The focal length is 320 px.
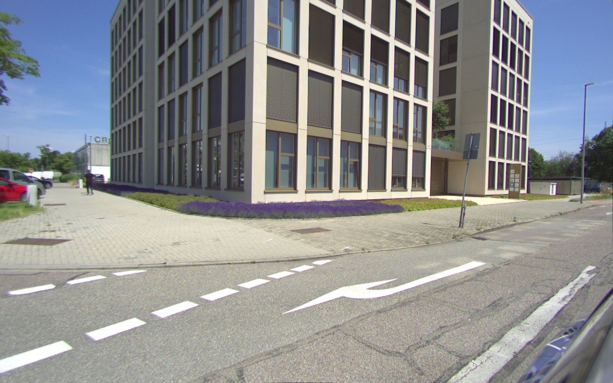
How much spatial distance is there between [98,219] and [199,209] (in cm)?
340

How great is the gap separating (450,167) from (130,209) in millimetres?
33790

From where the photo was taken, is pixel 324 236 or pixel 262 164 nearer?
pixel 324 236

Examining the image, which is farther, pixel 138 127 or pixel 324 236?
pixel 138 127

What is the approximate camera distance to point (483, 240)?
9.84 m

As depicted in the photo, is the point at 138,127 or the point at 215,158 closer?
the point at 215,158

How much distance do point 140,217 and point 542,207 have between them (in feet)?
79.7

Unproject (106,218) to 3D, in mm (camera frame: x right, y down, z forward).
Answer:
(-6917, 1047, 11195)

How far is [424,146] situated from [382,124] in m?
5.21

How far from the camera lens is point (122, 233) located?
8846 mm

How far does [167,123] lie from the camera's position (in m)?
25.8

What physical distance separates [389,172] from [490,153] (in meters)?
18.4

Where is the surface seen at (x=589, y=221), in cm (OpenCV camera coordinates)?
(1301, 149, 1438)

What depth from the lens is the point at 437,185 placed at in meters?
35.2

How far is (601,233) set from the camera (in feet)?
35.1

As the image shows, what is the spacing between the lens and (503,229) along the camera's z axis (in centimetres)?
1217

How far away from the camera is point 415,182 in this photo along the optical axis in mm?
25443

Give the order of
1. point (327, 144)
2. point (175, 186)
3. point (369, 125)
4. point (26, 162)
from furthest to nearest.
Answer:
point (26, 162)
point (175, 186)
point (369, 125)
point (327, 144)

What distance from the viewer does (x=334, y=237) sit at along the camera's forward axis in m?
9.06

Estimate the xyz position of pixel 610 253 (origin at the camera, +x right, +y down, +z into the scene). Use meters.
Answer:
(7.19, 1.47, 7.40)

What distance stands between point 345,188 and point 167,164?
15097 mm

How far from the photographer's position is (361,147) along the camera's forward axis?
67.9 feet

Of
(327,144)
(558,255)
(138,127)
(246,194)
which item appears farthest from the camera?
(138,127)
